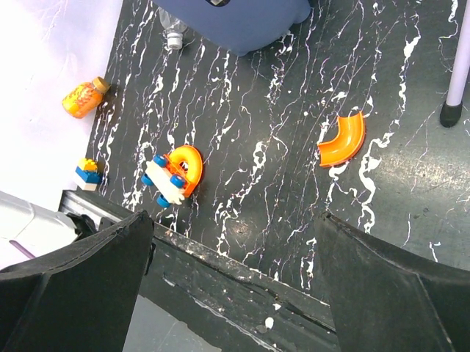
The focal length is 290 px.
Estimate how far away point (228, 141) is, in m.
0.514
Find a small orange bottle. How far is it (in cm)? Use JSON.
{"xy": [85, 98], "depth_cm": 71.7}
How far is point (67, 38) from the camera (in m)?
0.727
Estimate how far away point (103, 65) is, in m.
0.778
